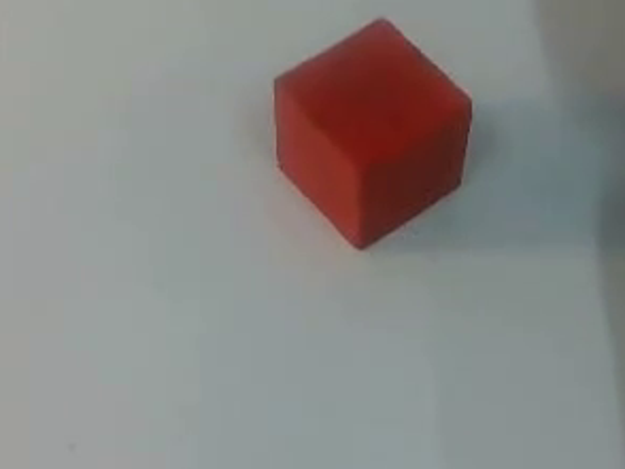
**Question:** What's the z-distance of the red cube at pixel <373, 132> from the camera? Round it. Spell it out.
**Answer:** Forty-three centimetres.

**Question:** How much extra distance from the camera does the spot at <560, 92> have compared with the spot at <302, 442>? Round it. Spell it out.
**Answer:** Eight centimetres.

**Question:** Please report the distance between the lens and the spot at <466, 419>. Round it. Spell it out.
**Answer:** Forty-three centimetres.

